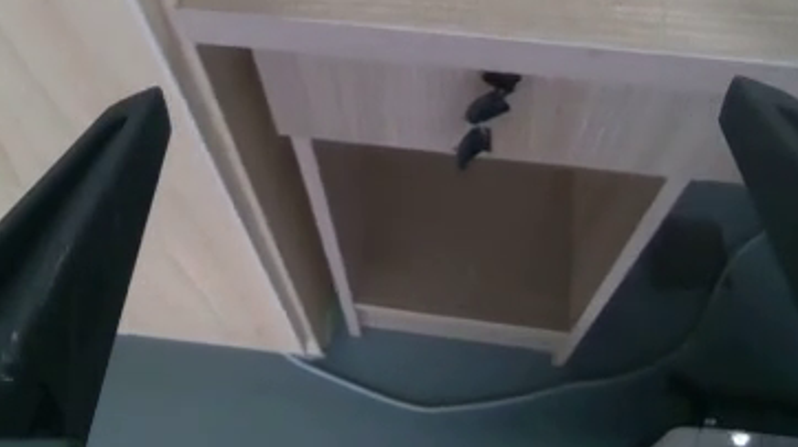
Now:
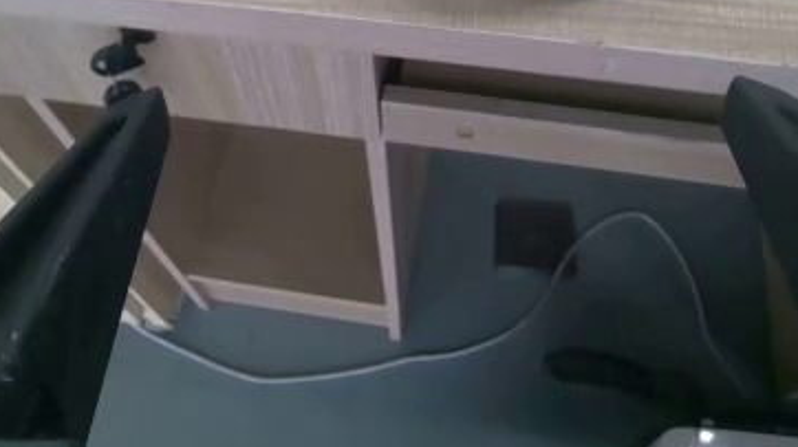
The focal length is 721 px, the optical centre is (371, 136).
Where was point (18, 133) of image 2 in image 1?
[266, 173]
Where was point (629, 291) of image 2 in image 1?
[789, 309]
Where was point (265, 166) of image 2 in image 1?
[420, 189]
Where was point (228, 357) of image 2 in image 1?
[386, 388]
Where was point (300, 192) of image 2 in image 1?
[460, 216]
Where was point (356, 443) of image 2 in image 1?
out of view
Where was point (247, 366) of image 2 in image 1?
[408, 396]
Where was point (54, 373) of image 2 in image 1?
on the gripper
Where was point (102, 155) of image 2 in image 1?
on the gripper
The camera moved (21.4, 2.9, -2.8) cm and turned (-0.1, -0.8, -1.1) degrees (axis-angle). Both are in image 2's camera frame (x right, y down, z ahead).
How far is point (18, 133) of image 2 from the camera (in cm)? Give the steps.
Match in image 1: (266, 173)
Lens distortion: small
With the camera's turn undone = (266, 173) rotated by (0.1, 0.8, 1.1) degrees = (276, 170)
Shift in x = 276 - 18 = 258 px
Pixels from centre = 276 - 371 = -95 px
Depth = (focal length * move right - pixels from centre * move ahead) / shift = (721 * 21.4 - (-95) * (-2.8)) / 258 = (15429.4 - 266) / 258 = 15163.4 / 258 = 58.8 cm
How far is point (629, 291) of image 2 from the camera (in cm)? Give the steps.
Match in image 1: (789, 309)
Lens distortion: small
With the camera's turn undone = (789, 309) rotated by (0.1, 0.8, 1.1) degrees = (799, 317)
Shift in x = 799 - 629 = 170 px
Pixels from centre = 799 - 371 = 428 px
Depth = (focal length * move right - pixels from centre * move ahead) / shift = (721 * 21.4 - 428 * (-2.8)) / 170 = (15429.4 - (-1198.4)) / 170 = 16627.8 / 170 = 97.8 cm
